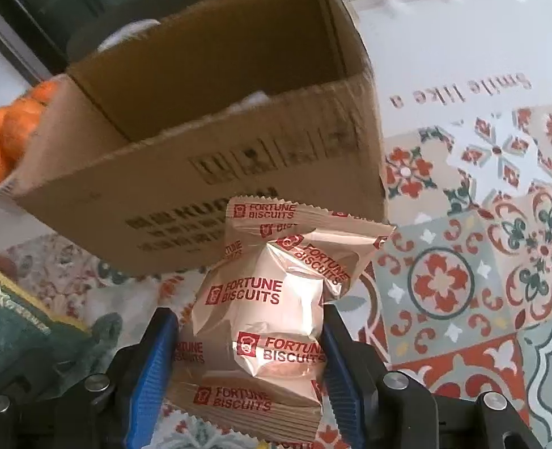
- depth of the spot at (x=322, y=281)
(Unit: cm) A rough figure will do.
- about 11cm
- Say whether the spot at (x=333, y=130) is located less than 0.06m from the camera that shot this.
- no
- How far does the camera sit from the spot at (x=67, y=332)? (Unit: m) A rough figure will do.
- about 0.14m
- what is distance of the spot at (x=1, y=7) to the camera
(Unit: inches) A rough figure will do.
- about 38in
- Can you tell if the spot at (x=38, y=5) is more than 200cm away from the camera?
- no
